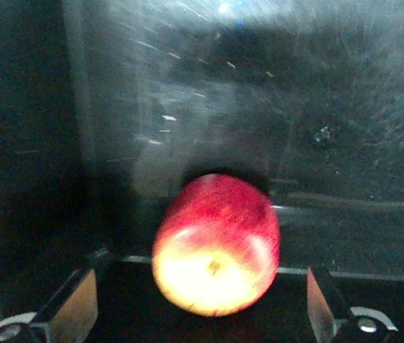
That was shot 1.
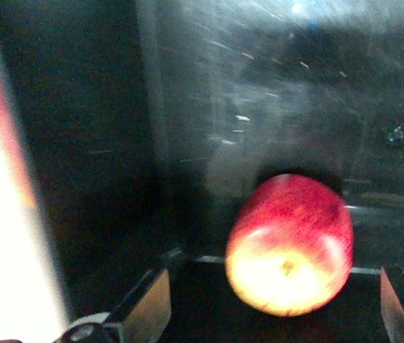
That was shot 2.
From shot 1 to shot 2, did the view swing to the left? Yes.
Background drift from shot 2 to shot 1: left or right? Left.
